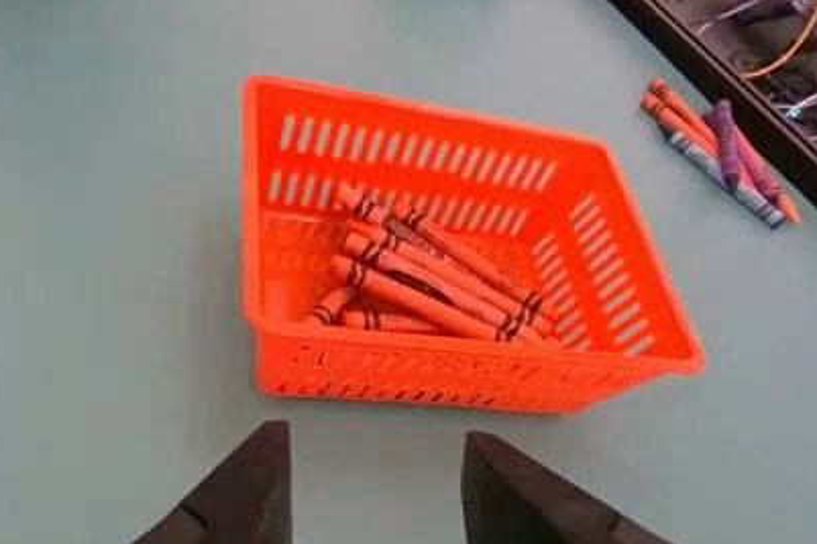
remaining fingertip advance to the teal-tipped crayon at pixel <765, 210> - 28 cm.
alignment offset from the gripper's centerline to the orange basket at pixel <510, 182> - 7 cm right and 2 cm up.
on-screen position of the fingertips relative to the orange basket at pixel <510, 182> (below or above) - Below.
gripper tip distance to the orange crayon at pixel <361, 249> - 16 cm.
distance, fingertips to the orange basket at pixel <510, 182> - 20 cm.
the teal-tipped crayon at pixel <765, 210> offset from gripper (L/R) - 24 cm right.
